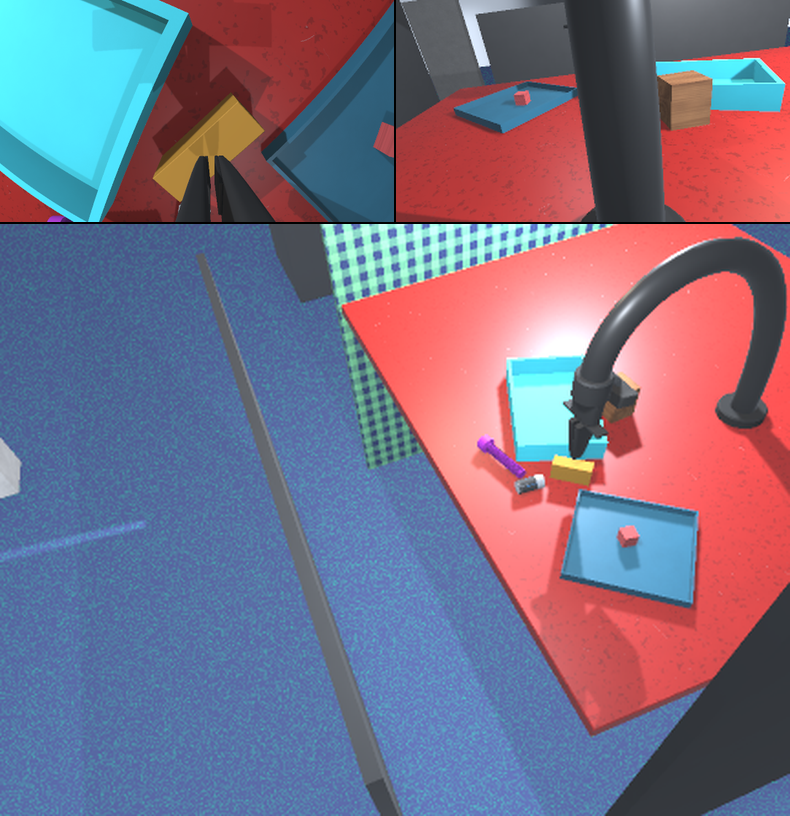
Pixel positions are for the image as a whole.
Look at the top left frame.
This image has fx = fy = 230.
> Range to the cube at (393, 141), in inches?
5.8 in
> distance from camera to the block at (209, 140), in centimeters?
13.8 cm
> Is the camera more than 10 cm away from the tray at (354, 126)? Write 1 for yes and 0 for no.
1
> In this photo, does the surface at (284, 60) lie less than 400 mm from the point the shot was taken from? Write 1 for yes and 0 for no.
1
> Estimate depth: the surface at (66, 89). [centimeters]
17.0 cm
